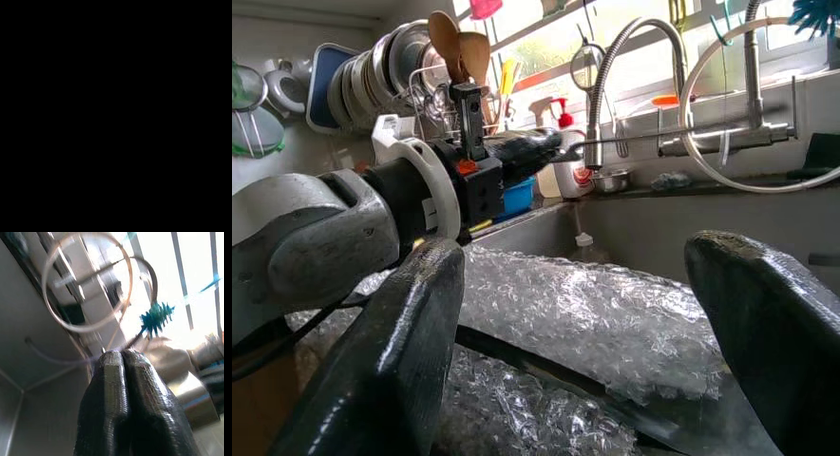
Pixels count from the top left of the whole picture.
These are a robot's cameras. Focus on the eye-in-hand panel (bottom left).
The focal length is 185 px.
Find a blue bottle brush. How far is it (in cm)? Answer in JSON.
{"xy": [156, 317], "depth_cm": 37.5}
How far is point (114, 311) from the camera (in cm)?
54.2
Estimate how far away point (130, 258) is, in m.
0.442
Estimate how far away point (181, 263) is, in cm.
53.0
